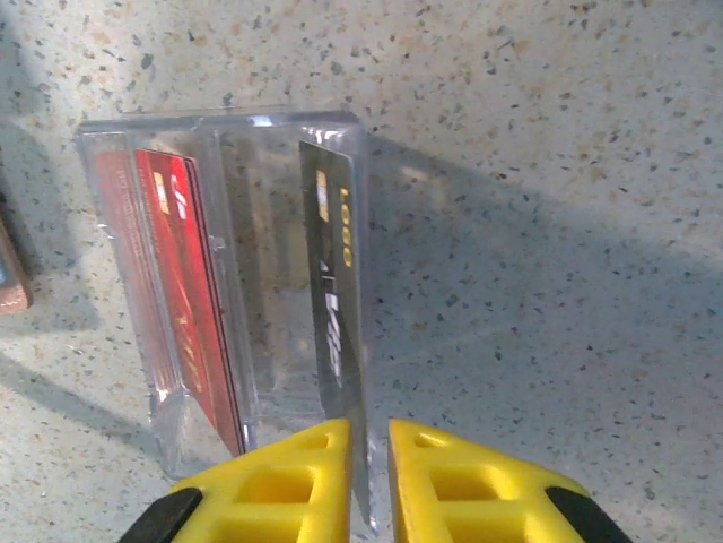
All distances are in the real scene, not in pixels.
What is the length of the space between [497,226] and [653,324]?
66 mm

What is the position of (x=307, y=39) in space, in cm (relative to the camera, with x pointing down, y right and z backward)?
(-6.9, -1.6, -12.8)

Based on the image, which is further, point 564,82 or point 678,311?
point 678,311

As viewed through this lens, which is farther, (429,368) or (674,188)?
(429,368)

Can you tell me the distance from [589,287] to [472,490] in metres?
0.10

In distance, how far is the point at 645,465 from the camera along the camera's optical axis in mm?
174

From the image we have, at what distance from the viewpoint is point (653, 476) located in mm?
176

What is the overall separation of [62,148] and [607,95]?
17.2cm

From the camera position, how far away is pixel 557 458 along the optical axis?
0.578 ft

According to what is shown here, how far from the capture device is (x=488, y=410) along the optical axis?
170mm

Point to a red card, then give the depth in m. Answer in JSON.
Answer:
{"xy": [192, 307], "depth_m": 0.120}

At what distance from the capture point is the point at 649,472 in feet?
0.58

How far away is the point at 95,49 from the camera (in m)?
0.13

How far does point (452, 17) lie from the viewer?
0.405 ft

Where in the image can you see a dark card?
(333, 307)

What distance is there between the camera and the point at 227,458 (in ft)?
0.62

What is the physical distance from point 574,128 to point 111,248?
15.9 centimetres

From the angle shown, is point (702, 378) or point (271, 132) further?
point (702, 378)

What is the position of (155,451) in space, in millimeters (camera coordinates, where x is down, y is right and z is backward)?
(77, -91, -191)
